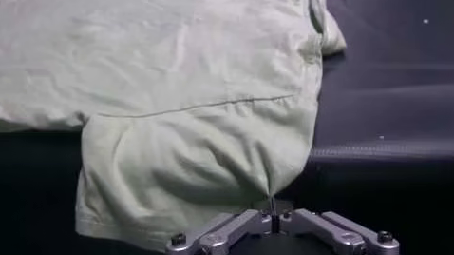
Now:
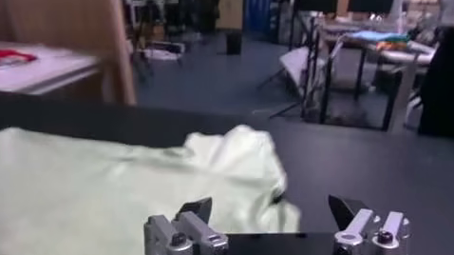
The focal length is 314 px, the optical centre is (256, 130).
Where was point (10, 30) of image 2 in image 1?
out of view
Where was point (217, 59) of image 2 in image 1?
out of view
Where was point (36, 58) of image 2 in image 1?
out of view
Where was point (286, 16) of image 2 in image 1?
out of view
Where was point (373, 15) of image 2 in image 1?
out of view
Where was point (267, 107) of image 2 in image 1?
out of view
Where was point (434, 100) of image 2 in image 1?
out of view
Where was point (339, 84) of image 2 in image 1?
out of view
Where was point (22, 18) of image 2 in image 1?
out of view
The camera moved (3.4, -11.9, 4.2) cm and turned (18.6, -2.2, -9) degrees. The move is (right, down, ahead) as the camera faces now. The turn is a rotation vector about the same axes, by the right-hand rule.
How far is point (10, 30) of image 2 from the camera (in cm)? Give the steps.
In image 1: out of view, so can't triangulate
Depth ~ 146.6 cm
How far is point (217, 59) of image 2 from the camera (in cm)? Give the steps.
In image 1: out of view, so can't triangulate
Depth ~ 482.2 cm
